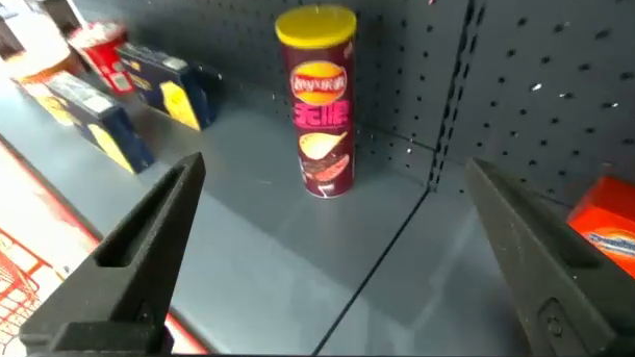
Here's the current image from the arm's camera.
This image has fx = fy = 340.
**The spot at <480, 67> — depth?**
31.1 centimetres

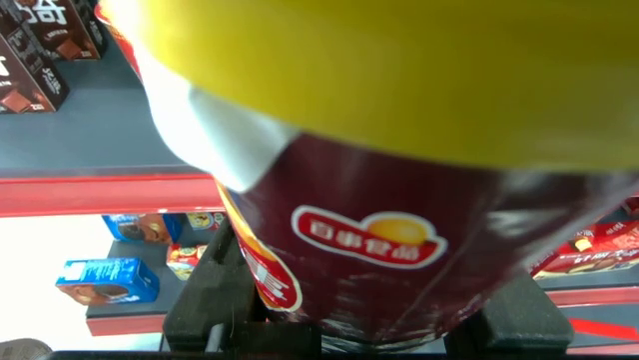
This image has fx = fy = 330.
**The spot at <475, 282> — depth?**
5.3 centimetres

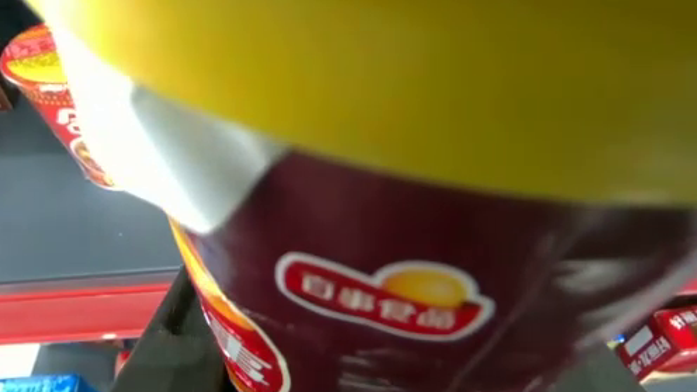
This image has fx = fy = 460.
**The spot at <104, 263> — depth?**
29.9 centimetres

